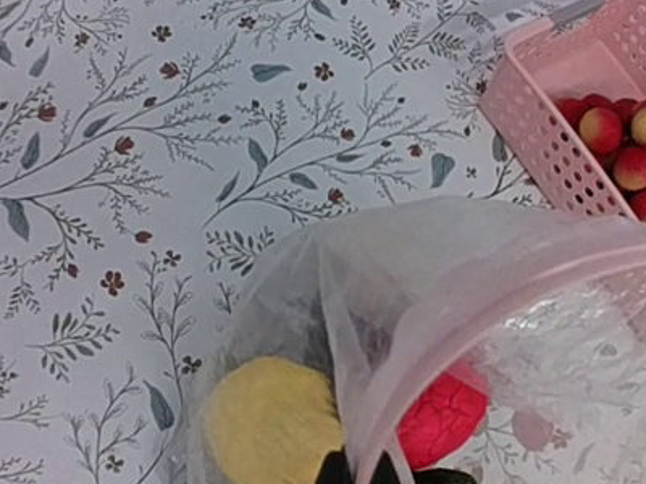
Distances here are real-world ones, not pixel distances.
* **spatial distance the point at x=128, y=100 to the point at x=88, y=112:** 3.4 cm.
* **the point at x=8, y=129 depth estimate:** 38.5 cm.
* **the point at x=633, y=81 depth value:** 49.2 cm.
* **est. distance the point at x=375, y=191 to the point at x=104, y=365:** 23.5 cm.
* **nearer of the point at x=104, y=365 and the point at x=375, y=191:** The point at x=104, y=365.
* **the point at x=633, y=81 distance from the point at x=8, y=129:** 59.0 cm.
